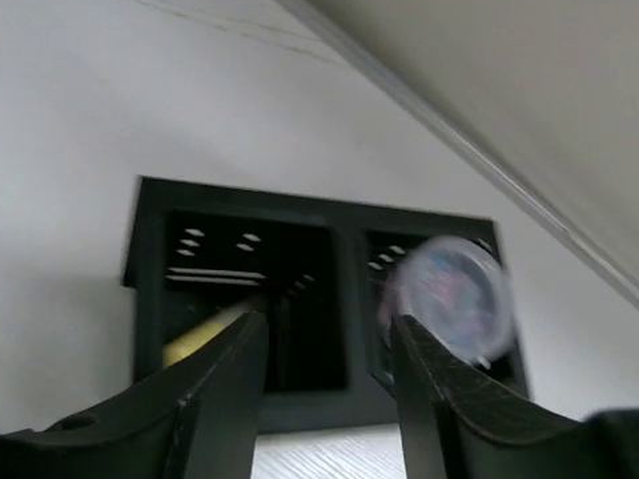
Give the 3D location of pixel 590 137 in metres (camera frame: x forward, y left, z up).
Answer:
(0.461, -0.245, 0.092)

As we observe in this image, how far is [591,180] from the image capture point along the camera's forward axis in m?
0.491

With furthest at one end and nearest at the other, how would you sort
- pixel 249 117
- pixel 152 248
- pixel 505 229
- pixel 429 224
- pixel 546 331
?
pixel 505 229
pixel 546 331
pixel 249 117
pixel 429 224
pixel 152 248

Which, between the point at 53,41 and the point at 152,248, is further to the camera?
the point at 53,41

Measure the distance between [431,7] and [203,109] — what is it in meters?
0.224

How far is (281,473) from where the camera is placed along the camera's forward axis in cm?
31.6

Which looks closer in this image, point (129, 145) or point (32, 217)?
point (32, 217)

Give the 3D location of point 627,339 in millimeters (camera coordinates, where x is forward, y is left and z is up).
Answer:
(485, -301, -98)

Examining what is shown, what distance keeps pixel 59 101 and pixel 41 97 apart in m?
0.010

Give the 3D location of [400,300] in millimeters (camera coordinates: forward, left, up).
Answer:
(237, -37, -28)

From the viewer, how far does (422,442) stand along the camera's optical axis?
0.083 m

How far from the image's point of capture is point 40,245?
1.041 ft

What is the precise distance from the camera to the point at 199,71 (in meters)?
0.414

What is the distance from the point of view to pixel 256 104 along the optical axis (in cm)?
42.3

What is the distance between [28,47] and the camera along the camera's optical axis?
36.7 centimetres

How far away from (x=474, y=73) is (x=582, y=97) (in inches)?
3.85

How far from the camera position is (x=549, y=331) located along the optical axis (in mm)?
448

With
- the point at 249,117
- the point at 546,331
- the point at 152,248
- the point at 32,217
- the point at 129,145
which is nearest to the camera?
the point at 152,248

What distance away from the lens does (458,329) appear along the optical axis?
0.781 feet

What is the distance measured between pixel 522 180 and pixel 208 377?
0.501 metres

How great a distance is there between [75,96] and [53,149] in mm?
45

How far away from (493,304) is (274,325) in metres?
0.121
